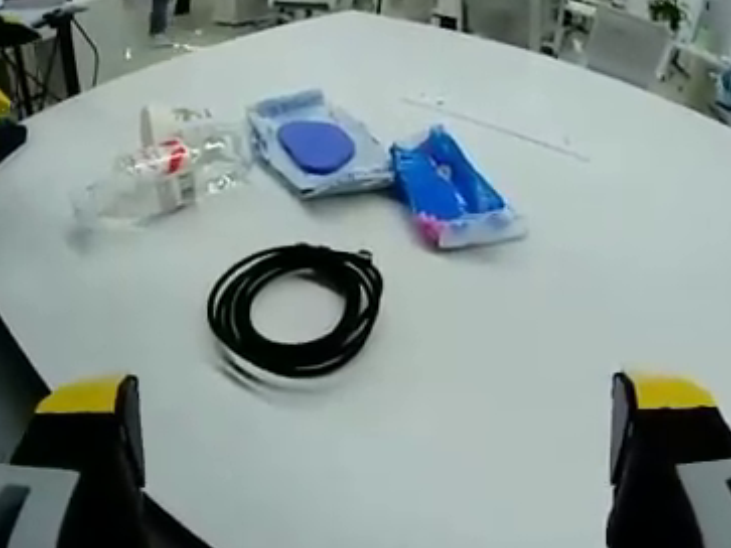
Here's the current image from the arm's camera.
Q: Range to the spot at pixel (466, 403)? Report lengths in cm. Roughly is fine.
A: 25 cm.
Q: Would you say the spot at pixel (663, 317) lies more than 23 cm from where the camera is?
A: Yes.
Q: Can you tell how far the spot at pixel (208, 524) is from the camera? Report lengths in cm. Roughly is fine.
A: 18 cm.
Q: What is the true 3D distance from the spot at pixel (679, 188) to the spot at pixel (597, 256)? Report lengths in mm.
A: 282 mm.
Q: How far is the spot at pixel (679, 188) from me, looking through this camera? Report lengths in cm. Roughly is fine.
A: 48 cm.
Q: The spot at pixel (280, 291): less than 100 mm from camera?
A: No.
